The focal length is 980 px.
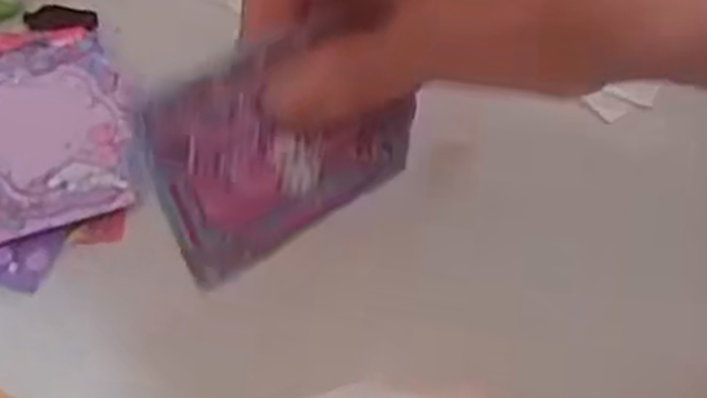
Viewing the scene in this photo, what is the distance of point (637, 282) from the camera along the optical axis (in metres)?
0.393

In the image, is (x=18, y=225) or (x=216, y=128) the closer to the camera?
(x=216, y=128)

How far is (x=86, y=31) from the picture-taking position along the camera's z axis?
0.429 meters

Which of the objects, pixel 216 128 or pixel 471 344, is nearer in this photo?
pixel 216 128

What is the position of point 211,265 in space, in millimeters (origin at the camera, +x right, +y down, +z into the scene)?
(-41, 20, 289)

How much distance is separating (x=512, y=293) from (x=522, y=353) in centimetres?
2.5

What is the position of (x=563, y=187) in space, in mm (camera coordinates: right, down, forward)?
(85, -4, 394)

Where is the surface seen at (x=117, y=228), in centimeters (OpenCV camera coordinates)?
(-9.2, 1.2, 38.8)

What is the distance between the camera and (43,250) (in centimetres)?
38.6

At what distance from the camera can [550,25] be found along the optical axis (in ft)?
0.900

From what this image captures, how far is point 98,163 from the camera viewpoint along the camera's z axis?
0.395 metres

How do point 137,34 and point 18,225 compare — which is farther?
point 137,34

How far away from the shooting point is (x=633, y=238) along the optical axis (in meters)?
0.391

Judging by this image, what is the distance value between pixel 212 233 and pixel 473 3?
0.100m

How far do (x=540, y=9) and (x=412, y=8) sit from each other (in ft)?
0.117

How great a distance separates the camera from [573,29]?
0.908 feet

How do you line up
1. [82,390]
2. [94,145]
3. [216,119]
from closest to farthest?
[216,119], [82,390], [94,145]

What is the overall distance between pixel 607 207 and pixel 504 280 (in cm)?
5.1

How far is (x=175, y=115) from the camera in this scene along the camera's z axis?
11.23 inches

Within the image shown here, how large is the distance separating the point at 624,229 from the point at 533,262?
0.128 ft

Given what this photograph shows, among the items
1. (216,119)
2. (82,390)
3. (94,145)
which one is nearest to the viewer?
(216,119)

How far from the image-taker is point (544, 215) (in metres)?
0.398

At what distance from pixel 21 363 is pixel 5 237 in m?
0.051
